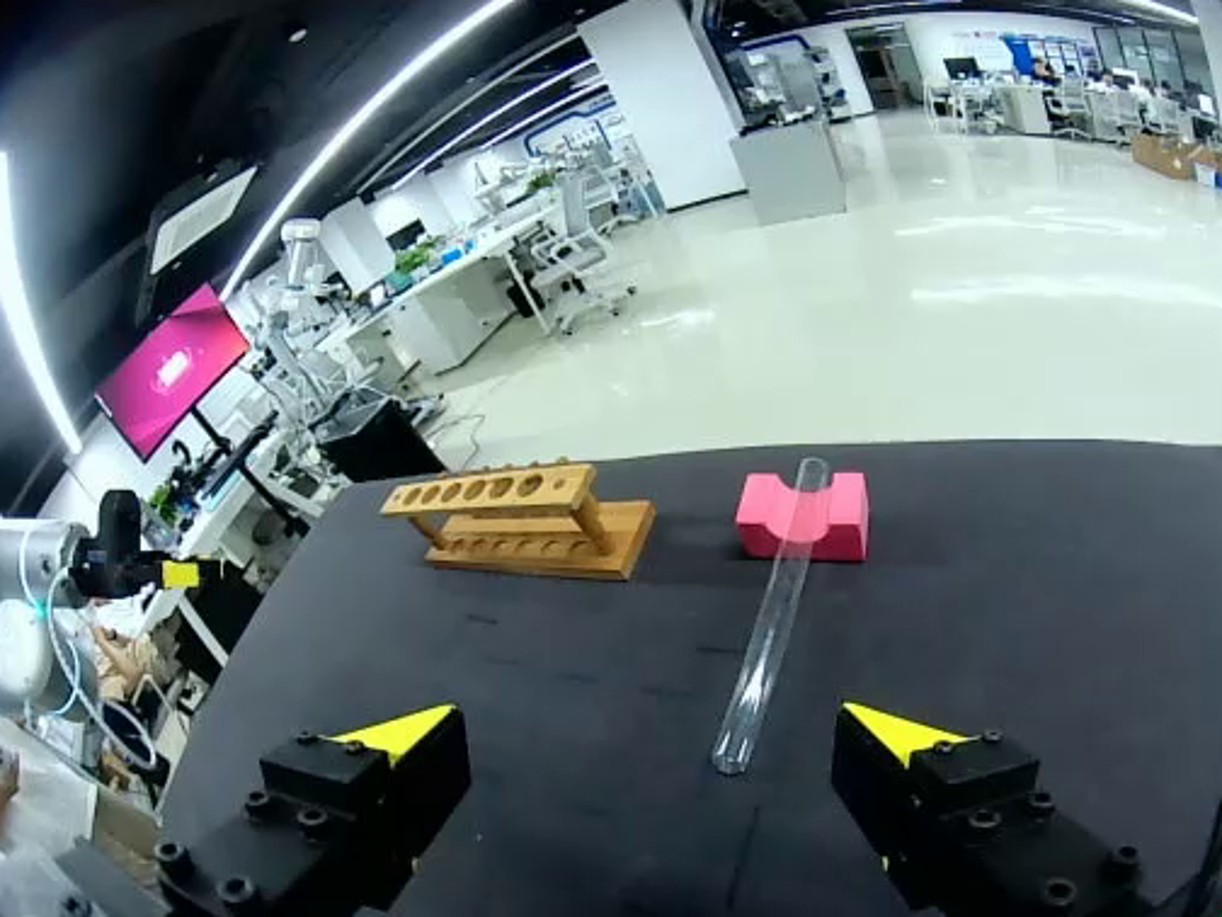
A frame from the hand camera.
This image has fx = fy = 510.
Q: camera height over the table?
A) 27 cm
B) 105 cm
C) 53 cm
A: A
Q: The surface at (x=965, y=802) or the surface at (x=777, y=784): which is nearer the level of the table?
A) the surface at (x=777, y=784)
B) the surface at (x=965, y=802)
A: A
